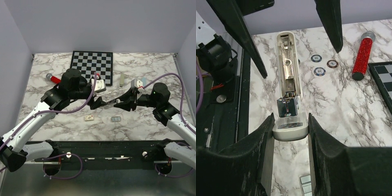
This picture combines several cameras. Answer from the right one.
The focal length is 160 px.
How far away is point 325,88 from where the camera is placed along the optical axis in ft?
1.625

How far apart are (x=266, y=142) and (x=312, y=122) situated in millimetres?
40

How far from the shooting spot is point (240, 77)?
55.1cm

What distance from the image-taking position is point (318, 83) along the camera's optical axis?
1.669ft

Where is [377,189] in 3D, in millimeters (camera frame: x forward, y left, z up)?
(29, -16, -17)

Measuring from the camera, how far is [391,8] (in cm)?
71.5

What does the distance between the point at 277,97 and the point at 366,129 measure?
0.865ft

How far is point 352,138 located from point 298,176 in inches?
6.37

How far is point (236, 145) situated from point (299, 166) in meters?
0.312

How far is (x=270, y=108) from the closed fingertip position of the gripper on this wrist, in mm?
322

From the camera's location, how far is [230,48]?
46.1 cm

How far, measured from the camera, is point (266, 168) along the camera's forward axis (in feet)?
0.330

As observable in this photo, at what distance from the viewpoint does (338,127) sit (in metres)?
0.416

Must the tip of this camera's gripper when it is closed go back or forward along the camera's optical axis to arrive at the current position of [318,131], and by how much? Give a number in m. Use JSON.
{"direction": "back", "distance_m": 0.047}

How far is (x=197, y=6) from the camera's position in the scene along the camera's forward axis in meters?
0.623

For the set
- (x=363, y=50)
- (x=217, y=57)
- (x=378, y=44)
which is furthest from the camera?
(x=378, y=44)

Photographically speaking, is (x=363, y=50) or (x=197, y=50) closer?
(x=197, y=50)

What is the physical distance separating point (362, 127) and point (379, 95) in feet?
0.427

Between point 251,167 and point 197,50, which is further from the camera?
point 197,50

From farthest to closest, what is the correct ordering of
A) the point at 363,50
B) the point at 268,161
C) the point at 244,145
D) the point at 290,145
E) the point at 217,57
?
the point at 363,50 → the point at 217,57 → the point at 290,145 → the point at 268,161 → the point at 244,145

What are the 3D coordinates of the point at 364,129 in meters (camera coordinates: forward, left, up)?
(0.407, -0.183, -0.082)

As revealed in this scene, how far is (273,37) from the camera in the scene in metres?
0.676

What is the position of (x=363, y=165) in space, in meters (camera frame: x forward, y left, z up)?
(0.032, -0.014, -0.014)

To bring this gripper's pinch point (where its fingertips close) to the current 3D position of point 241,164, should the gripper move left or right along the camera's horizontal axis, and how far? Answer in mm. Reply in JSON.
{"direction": "left", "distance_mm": 18}

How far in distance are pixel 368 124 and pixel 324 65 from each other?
9.79 inches

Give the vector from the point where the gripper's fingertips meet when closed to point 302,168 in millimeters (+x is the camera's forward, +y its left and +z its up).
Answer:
(213, -21, -139)

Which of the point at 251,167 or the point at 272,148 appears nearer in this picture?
the point at 251,167
